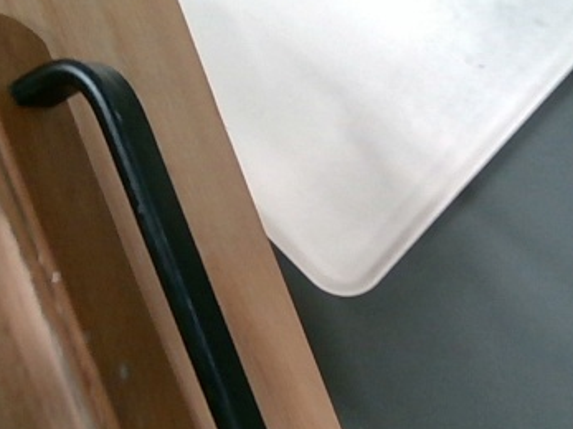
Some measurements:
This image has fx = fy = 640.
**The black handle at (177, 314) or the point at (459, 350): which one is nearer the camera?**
black handle at (177, 314)

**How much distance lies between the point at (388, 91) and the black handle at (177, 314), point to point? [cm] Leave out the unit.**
27.8

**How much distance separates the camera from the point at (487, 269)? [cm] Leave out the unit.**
39.5

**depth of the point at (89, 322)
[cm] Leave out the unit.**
17.2

